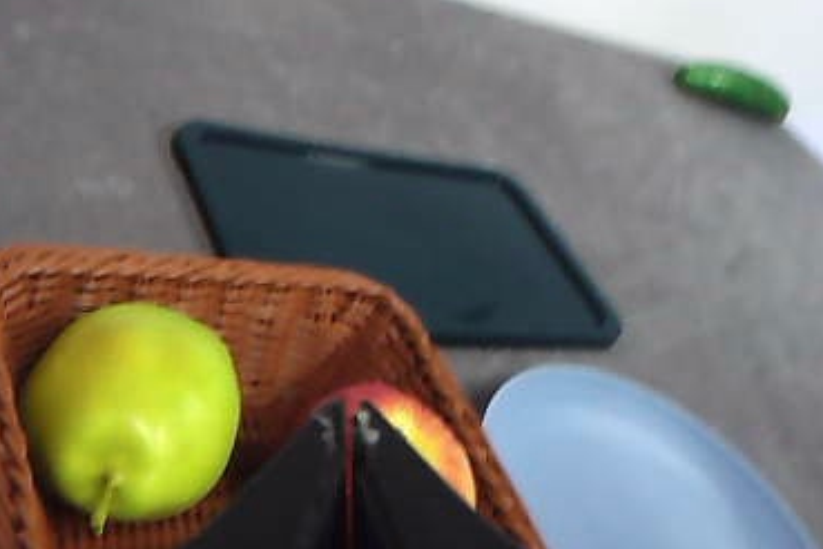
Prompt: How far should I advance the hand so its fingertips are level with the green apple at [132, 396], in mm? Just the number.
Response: 159

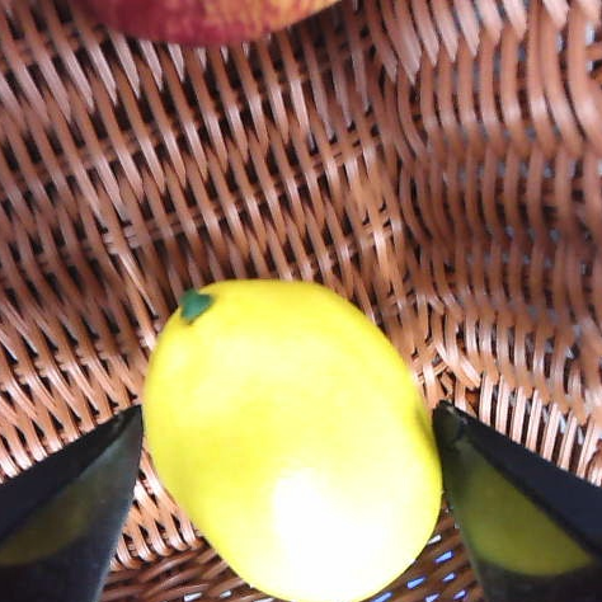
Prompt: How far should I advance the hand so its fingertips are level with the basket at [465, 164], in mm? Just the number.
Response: 19

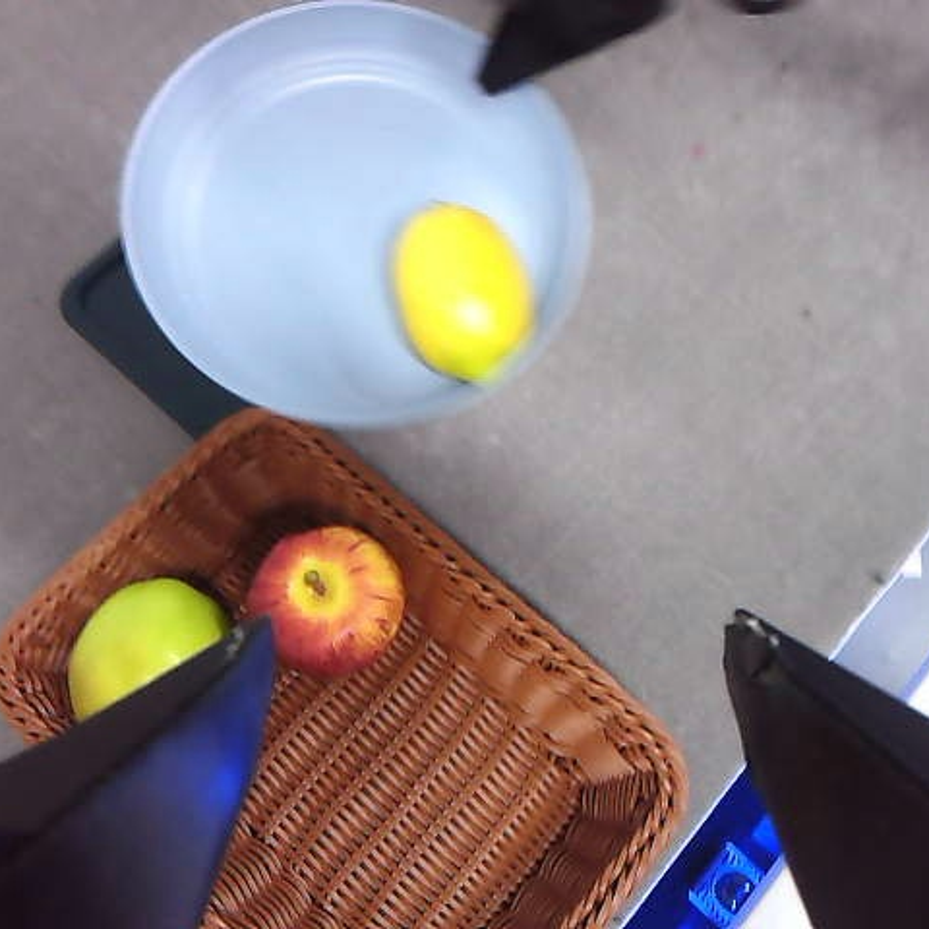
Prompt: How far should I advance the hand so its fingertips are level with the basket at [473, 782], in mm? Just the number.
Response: 243

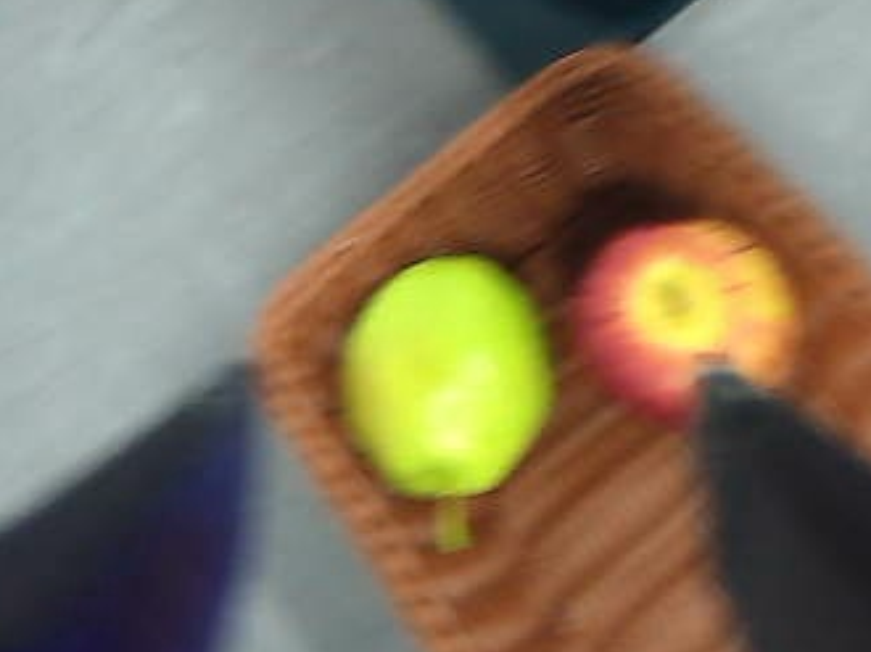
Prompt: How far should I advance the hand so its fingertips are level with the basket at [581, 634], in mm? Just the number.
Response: 234

